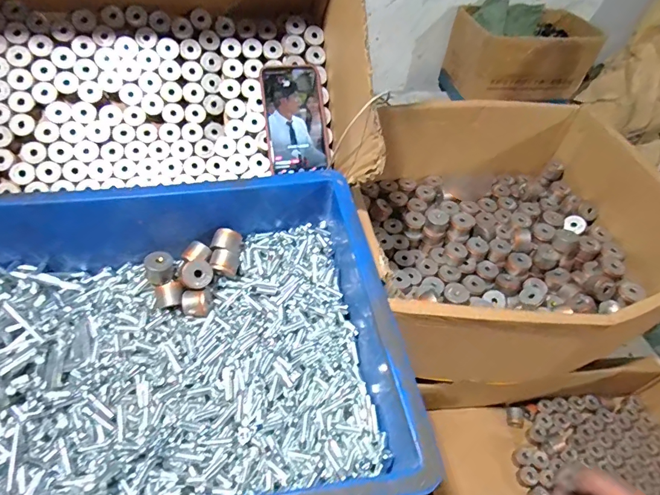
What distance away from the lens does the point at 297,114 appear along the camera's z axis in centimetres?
54.0

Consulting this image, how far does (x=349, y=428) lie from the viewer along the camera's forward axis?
339 mm

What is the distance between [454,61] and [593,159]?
2.136ft

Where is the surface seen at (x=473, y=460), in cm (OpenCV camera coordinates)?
(21.1, 31.1, 59.5)

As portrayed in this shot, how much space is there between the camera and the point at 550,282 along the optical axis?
2.116ft

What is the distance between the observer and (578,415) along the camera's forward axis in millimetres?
623

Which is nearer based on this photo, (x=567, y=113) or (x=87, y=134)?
(x=87, y=134)

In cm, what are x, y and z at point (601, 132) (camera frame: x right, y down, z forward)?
(45.9, -19.5, 68.8)

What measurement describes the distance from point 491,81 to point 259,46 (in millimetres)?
817

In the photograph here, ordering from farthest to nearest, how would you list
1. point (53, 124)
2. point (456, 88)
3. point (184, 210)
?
point (456, 88), point (53, 124), point (184, 210)

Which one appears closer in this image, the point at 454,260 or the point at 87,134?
the point at 87,134

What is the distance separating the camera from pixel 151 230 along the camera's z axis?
418mm

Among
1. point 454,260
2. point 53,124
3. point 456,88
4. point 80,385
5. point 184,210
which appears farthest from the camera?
point 456,88

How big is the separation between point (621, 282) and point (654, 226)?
0.092 m

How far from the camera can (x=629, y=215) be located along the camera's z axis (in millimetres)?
636

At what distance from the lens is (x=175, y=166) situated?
21.53 inches

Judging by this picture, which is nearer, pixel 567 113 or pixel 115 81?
pixel 115 81

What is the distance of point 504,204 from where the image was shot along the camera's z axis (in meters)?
0.733

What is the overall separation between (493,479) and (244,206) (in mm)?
516

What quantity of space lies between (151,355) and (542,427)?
0.563 m

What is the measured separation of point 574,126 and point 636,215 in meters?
0.195

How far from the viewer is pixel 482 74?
3.698ft

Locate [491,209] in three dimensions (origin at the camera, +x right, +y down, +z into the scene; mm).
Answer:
(286, -68, 721)
